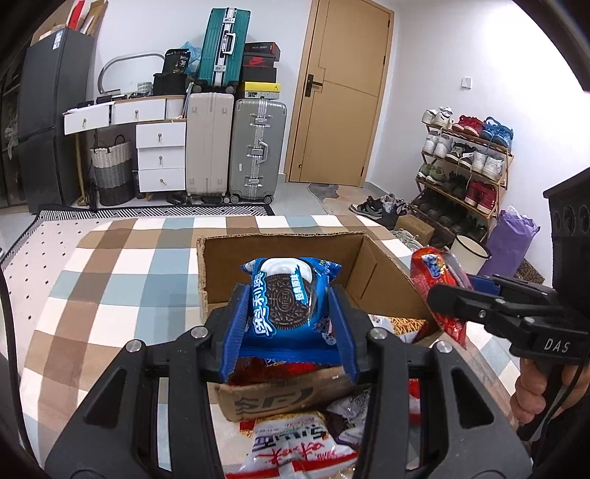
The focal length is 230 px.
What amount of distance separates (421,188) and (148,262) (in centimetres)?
266.7

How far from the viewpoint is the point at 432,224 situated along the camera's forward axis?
6.045ft

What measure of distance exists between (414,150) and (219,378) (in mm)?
3115

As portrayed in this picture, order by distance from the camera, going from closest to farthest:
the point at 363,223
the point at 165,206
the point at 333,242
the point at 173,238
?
the point at 333,242 → the point at 173,238 → the point at 363,223 → the point at 165,206

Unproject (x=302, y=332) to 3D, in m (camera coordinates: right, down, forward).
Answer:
(0.006, 0.050, 0.103)

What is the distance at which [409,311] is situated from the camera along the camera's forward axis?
0.264m

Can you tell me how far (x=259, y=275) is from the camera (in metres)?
0.121

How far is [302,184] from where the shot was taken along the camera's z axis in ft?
10.200

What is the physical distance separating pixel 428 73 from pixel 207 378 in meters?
3.318

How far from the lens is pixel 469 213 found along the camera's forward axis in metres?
1.623

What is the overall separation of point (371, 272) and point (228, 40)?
2047mm

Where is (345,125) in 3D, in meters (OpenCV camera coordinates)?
(0.827, -1.546, 3.010)

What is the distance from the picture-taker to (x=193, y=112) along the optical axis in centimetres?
153.9

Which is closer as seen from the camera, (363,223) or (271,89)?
(363,223)

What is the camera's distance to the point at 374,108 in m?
2.922

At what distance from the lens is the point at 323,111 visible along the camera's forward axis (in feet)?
9.325

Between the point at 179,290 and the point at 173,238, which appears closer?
the point at 179,290

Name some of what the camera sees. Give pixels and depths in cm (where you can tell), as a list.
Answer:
- blue Oreo packet (288, 299): 11.2 cm
- shoe rack (485, 178)
- door (339, 92): 271.9 cm
- checkered tablecloth (110, 294): 30.9 cm
- red packet (431, 268)
- open cardboard box (383, 272): 32.1 cm
